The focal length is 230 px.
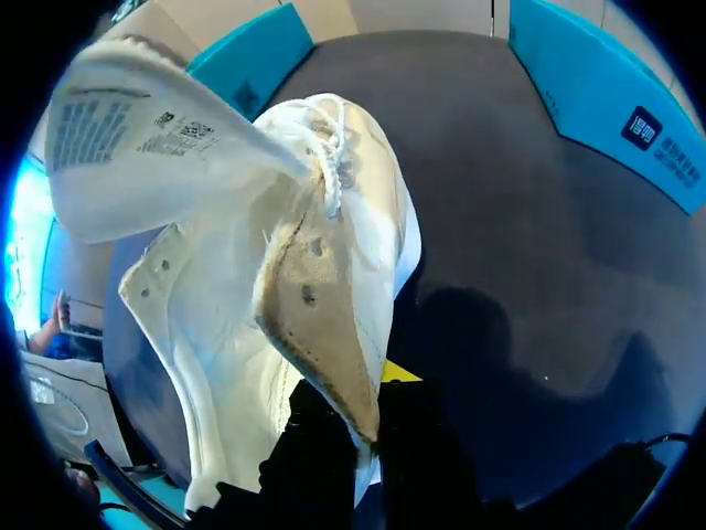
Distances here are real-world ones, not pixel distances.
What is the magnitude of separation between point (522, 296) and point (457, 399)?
0.283 feet

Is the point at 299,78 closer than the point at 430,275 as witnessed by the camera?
No

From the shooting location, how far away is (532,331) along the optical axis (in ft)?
0.436

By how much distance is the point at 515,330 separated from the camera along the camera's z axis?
13.7cm

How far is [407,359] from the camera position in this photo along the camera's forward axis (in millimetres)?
151

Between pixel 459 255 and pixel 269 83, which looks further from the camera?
pixel 269 83

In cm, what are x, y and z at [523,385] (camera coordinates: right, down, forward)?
(11.1, 8.2, 12.5)

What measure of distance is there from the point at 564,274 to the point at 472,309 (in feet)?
0.281

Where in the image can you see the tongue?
[154,144]

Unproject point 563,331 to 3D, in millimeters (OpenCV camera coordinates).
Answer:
(147, 45, 125)

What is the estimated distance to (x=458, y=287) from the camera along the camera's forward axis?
15.4cm

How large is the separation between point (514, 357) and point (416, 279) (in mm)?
93

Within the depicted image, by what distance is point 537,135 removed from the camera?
164mm

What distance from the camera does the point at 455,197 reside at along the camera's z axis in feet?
0.557

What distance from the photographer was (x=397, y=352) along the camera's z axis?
154 mm

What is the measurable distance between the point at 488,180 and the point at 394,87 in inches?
6.80

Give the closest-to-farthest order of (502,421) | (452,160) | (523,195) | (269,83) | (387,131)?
(502,421) < (523,195) < (452,160) < (387,131) < (269,83)

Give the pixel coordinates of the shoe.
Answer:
(297,287)

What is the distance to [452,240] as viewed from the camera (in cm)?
16.3
